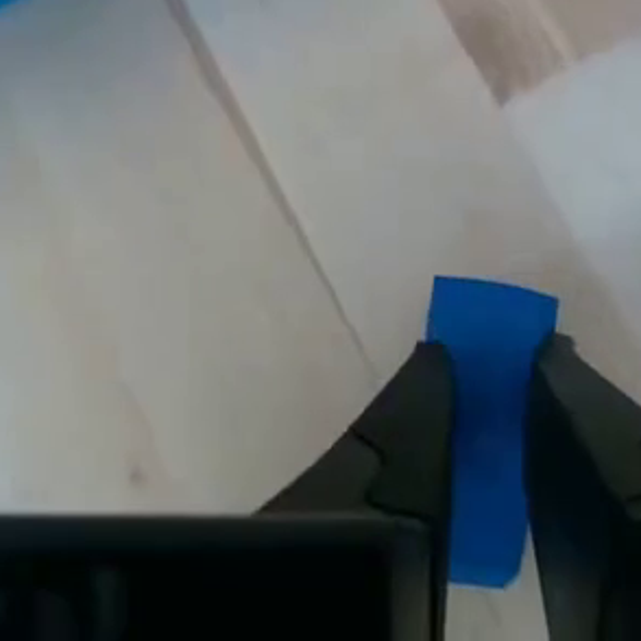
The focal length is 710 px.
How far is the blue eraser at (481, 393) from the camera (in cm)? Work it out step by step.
Physical size ≈ 4.3 cm
Opposite edges: (456, 585), (497, 282)
Size in pixels = sqrt((497 - 456)^2 + (585 - 282)^2) = 306 px
Distance from the camera = focal length * physical size / size in pixels = 710 * 4.3 / 306 = 10.0 cm
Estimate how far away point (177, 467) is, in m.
0.13
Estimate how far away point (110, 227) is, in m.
0.14
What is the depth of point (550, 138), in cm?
13.0
